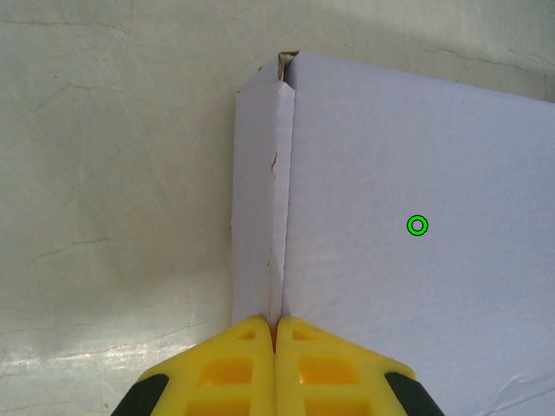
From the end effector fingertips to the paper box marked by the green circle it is 0.057m.
